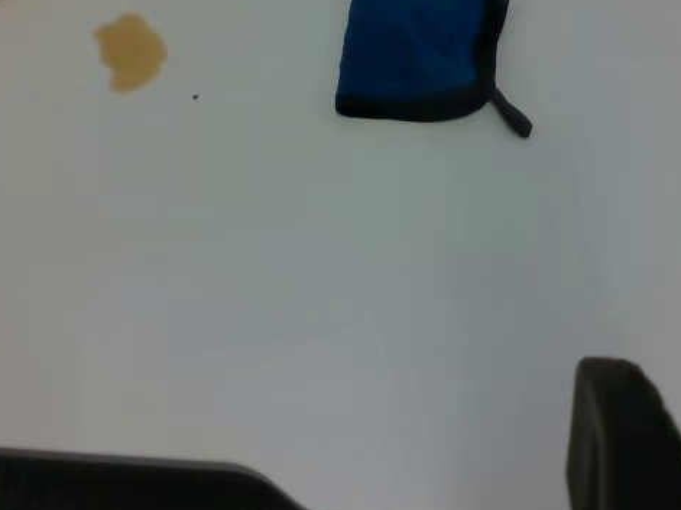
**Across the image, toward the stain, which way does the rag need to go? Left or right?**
left

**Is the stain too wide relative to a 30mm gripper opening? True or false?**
true

